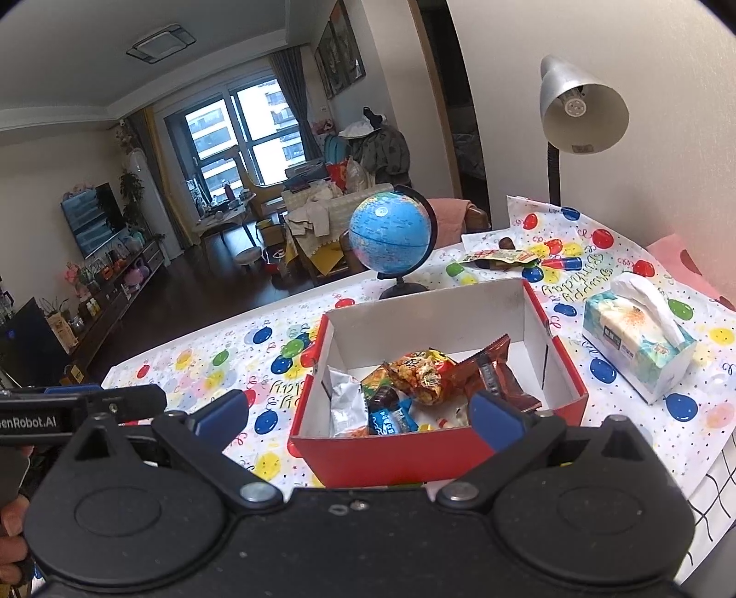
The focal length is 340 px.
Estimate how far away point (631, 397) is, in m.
0.324
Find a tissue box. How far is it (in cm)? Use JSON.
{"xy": [637, 343], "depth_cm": 30.9}
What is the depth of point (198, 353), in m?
0.681
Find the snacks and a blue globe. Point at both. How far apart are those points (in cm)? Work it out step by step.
Snacks: pixel (414, 382), depth ≈ 38.9 cm
Blue globe: pixel (390, 232), depth ≈ 51.4 cm
Difference in the image plane ≈ 20.4 cm
Depth difference = 51.4 − 38.9 = 12.5 cm
Distance = √(difference in the image plane² + depth difference²) = √(20.4² + 12.5²) = 23.9 cm
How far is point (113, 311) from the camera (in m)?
2.719
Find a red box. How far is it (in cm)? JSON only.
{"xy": [414, 456], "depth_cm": 30.0}
